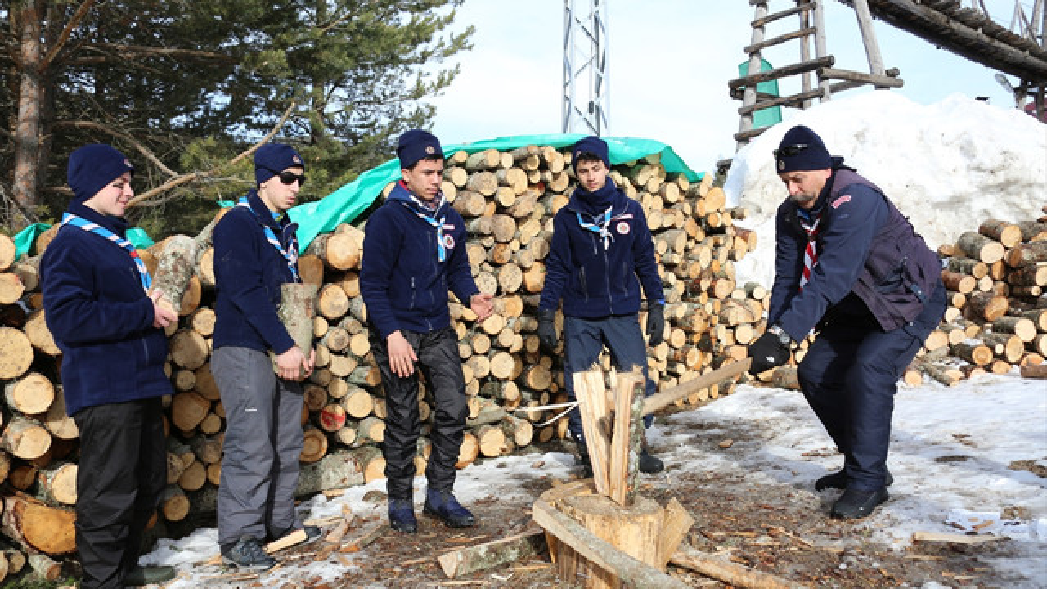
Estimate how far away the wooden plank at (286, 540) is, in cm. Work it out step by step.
Edge pixels: (265, 551), (306, 532)
Actual size ≈ 23.4 cm
Apparent size = √((306 − 265)² + (551 − 532)²) = 45 px
Focal length ≈ 680 px
Distance from the camera = focal length × actual size / apparent size = 680 × 23.4 / 45 = 353.6 cm
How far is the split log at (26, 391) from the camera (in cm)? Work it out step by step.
Edge pixels: (3, 393), (55, 393)
Actual size ≈ 25.2 cm
Apparent size = 55 − 3 = 52 px
Distance from the camera = focal length × actual size / apparent size = 680 × 25.2 / 52 = 329.5 cm
